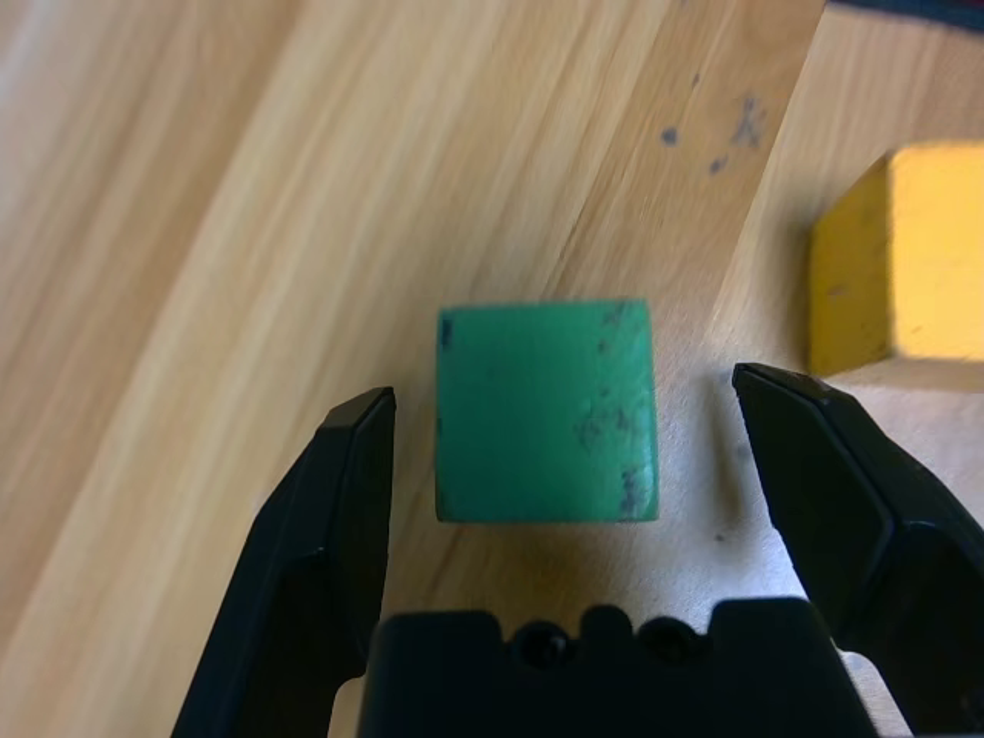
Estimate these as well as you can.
depth reading for the green block at (545, 385) (centimetres): 10.2
gripper opening for the green block at (545, 385) (centimetres): 3.6
Distance (the green block at (545, 385), the yellow block at (897, 254)) (centimetres): 6.9
